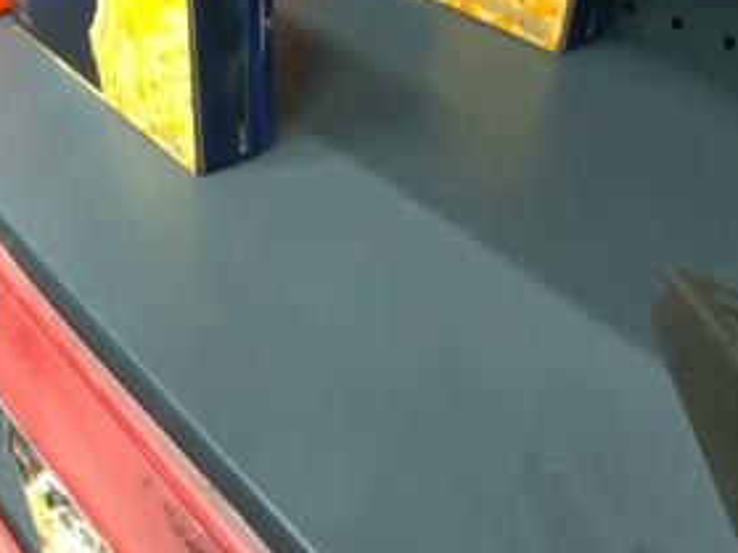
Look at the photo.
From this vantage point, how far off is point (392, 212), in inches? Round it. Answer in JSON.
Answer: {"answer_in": 13}
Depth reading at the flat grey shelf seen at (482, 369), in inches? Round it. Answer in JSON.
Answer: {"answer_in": 11}
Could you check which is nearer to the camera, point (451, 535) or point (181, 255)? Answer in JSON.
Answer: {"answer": "point (451, 535)"}
